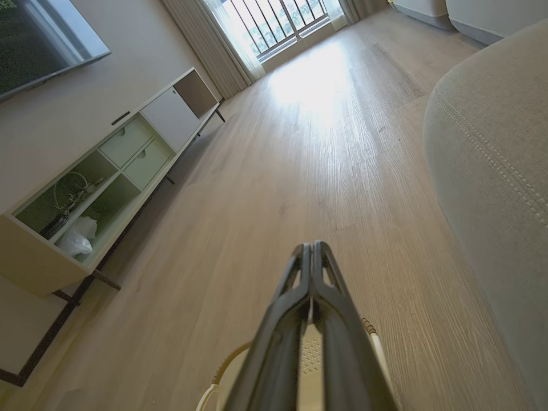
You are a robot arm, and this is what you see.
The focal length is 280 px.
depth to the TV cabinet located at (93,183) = 1.50 m
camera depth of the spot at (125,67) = 2.24 m
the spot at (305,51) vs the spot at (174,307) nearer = the spot at (174,307)
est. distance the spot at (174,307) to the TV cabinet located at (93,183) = 0.89 m
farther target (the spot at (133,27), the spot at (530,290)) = the spot at (133,27)
